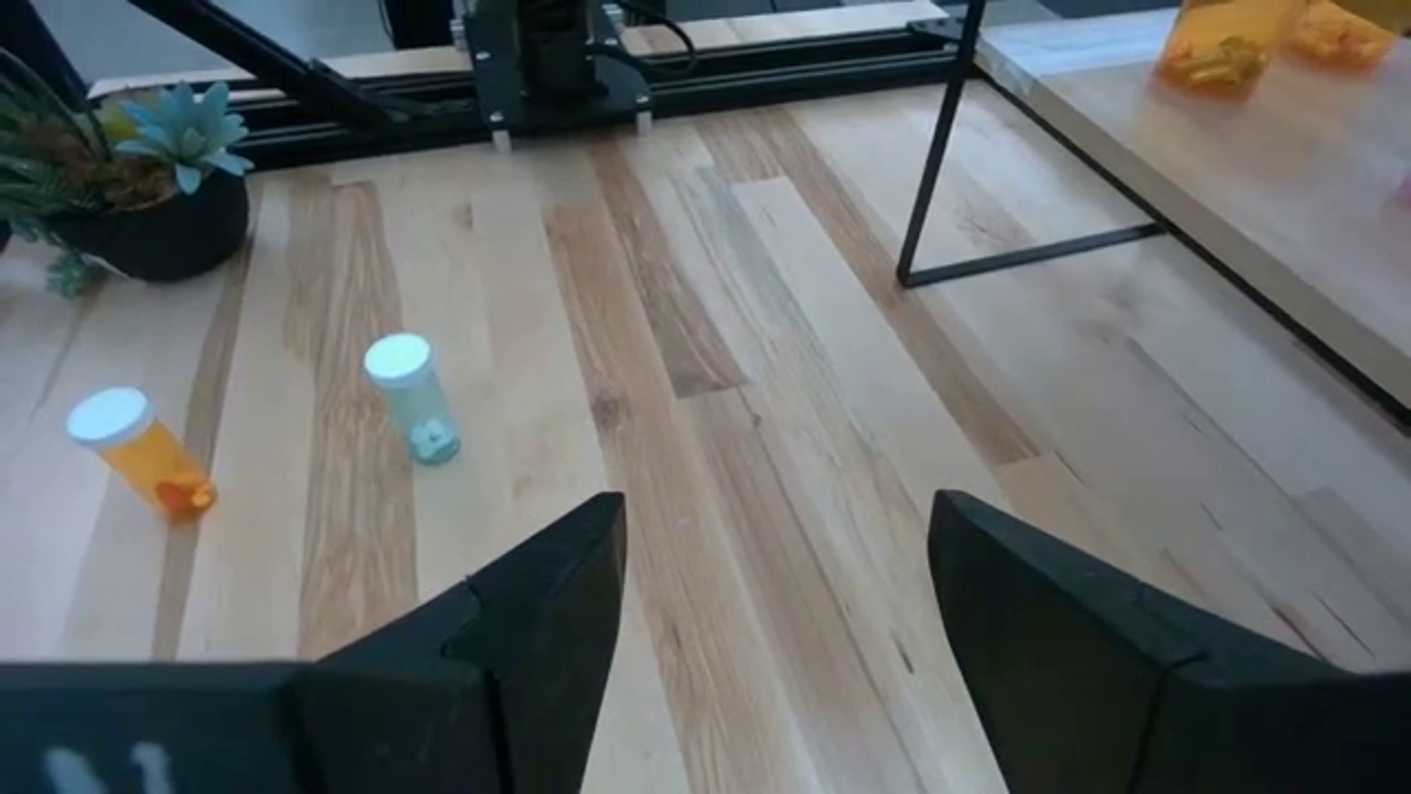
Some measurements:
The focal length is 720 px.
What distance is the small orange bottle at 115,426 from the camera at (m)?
About 0.268 m
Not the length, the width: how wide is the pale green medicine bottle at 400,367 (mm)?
About 22 mm
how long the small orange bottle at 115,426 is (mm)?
About 64 mm
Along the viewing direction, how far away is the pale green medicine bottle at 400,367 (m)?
About 0.292 m
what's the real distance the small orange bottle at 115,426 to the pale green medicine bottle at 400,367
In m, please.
About 0.104 m
